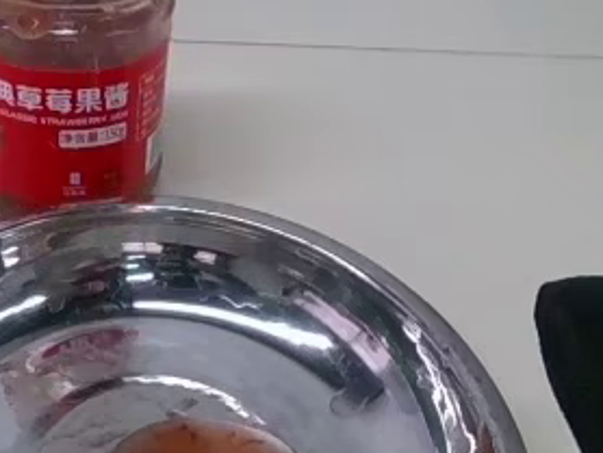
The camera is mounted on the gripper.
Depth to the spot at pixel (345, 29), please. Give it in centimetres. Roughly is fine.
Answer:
37 centimetres.
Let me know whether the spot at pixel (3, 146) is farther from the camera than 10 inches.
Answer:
No.
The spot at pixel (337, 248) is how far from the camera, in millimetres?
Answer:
217 millimetres.
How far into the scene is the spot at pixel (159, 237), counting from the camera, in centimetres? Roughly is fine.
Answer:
22 centimetres.
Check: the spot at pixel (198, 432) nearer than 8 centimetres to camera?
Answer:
No.
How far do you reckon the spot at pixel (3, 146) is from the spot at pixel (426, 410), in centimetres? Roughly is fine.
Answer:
12 centimetres.
